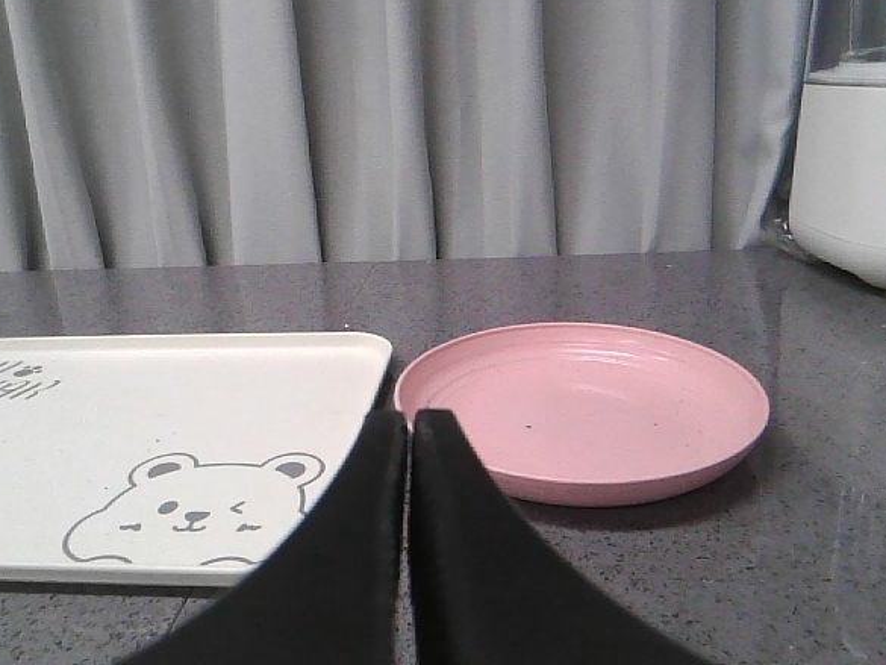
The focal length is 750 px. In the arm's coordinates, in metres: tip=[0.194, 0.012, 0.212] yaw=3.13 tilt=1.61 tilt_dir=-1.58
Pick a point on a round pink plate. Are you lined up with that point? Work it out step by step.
Round pink plate: pixel (579, 414)
Going straight down, the gripper lands: below the image
Gap right in the image ≈ 0.092 m
Gap up in the image ≈ 0.280 m
Image right, in the arm's axes = (cos(yaw), sin(yaw)) = (cos(3.13), sin(3.13)) = (-1.000, 0.012)
Image up, in the arm's axes = (-sin(yaw), cos(yaw)) = (-0.012, -1.000)
Move = gap right × image right + gap up × image up = 0.092 × (-1.000, 0.012) + 0.280 × (-0.012, -1.000) = (-0.095, -0.279) m
Target = tip + move = (0.194, 0.012) + (-0.095, -0.279) = (0.099, -0.267) m
Distance to move = √((-0.095)² + (-0.279)²) = 0.295 m
Lined up (within 0.02 m)? 0.295 ≥ 0.02, so no
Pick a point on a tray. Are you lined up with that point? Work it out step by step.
Tray: pixel (94, 459)
Going straight down, the gripper lands: below the image
Gap right in the image ≈ -0.185 m
Gap up in the image ≈ 0.267 m
Image right, in the arm's axes = (cos(yaw), sin(yaw)) = (cos(3.13), sin(3.13)) = (-1.000, 0.012)
Image up, in the arm's axes = (-sin(yaw), cos(yaw)) = (-0.012, -1.000)
Move = gap right × image right + gap up × image up = -0.185 × (-1.000, 0.012) + 0.267 × (-0.012, -1.000) = (0.182, -0.269) m
Target = tip + move = (0.194, 0.012) + (0.182, -0.269) = (0.376, -0.257) m
Distance to move = √(0.182² + (-0.269)²) = 0.325 m
Lined up (within 0.02 m)? 0.325 ≥ 0.02, so no
